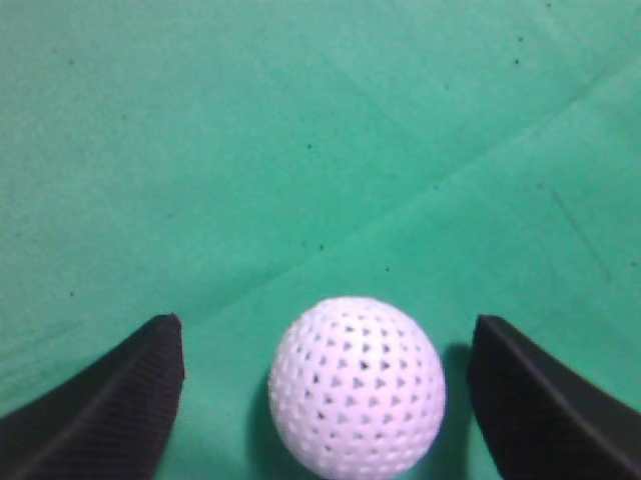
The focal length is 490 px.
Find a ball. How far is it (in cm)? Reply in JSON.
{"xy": [357, 379], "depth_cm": 10.0}
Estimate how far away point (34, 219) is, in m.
0.14
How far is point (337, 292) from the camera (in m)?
0.14
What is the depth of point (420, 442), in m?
0.10
